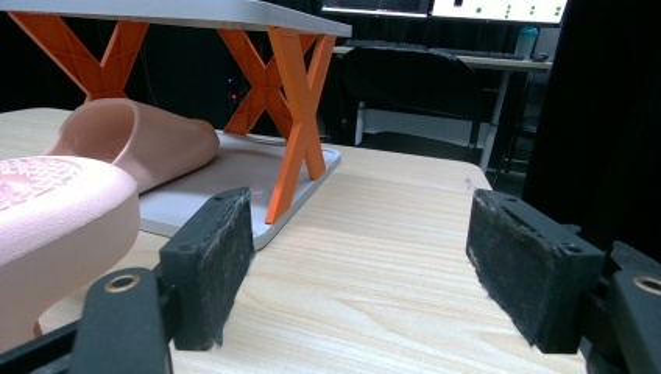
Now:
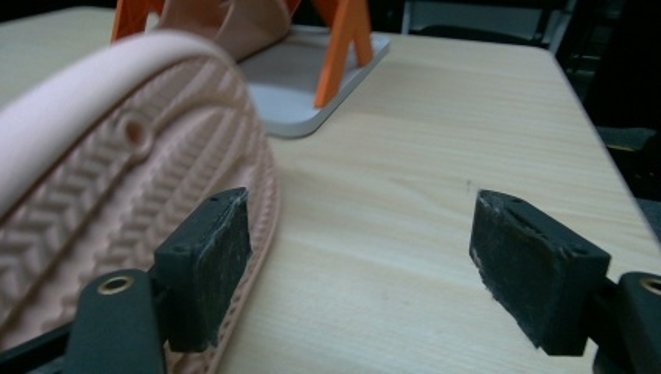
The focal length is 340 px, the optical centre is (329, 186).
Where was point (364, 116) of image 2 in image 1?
[314, 229]
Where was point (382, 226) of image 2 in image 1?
[329, 356]
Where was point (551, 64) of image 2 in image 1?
[482, 179]
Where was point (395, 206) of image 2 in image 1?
[342, 331]
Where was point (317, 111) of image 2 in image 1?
[268, 227]
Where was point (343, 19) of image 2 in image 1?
[295, 143]
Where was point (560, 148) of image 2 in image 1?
hidden
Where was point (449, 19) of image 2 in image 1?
[397, 126]
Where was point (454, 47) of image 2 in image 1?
[398, 160]
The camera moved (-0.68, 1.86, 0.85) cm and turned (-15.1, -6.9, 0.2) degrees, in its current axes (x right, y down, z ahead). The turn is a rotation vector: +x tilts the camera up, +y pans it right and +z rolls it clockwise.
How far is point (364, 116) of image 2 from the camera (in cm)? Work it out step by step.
Match in image 1: (314, 229)
Lens distortion: small
Without the rotation = (314, 229) rotated by (15.1, 6.9, -0.2) degrees = (355, 139)
Parallax in y = 139 - 116 = 23 px
Pixels from centre = 139 - 186 = -47 px
Depth = (focal length * move down - pixels from centre * move ahead) / parallax = (340 * 1.86 - (-47) * 0.85) / 23 = (632.4 - (-39.95)) / 23 = 672.35 / 23 = 29.2 cm
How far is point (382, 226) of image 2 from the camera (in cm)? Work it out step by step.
Match in image 1: (329, 356)
Lens distortion: small
Without the rotation = (329, 356) rotated by (15.1, 6.9, -0.2) degrees = (369, 256)
Parallax in y = 256 - 226 = 30 px
Pixels from centre = 256 - 186 = 70 px
Depth = (focal length * move down - pixels from centre * move ahead) / parallax = (340 * 1.86 - 70 * 0.85) / 30 = (632.4 - 59.5) / 30 = 572.9 / 30 = 19.1 cm
